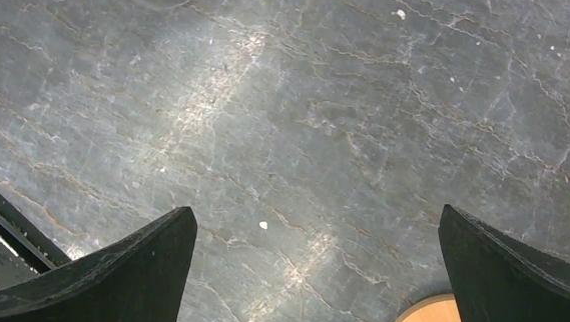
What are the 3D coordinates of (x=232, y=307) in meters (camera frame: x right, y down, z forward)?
(-0.045, 0.130, 0.385)

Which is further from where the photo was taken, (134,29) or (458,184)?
(134,29)

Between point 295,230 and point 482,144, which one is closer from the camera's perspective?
point 482,144

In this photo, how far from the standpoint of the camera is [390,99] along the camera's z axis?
13.31 inches

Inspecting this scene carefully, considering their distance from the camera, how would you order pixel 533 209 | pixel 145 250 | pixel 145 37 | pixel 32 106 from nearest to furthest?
pixel 145 250 → pixel 533 209 → pixel 145 37 → pixel 32 106

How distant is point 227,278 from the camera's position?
0.38m

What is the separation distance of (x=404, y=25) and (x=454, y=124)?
87 mm

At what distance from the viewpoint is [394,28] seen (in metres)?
0.33

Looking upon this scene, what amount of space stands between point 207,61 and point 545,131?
27.5cm

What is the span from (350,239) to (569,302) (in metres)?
0.29

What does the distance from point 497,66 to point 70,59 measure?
351 millimetres

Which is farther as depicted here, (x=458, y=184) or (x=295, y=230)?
(x=295, y=230)

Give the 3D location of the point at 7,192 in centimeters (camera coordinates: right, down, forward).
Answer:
(-25.0, 2.9, 41.0)

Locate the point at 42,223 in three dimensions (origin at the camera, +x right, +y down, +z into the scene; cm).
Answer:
(-21.8, 5.7, 40.8)

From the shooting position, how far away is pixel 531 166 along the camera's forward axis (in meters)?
0.32

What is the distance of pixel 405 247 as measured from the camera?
0.35 meters

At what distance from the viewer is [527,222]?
0.33m

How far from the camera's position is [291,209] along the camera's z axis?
36.4 centimetres

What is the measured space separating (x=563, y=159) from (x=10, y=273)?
0.49 metres

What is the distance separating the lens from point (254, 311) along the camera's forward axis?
0.38m

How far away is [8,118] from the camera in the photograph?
40.1 centimetres

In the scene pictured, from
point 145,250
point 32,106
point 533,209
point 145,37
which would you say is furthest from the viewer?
point 32,106

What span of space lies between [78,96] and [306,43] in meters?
0.20
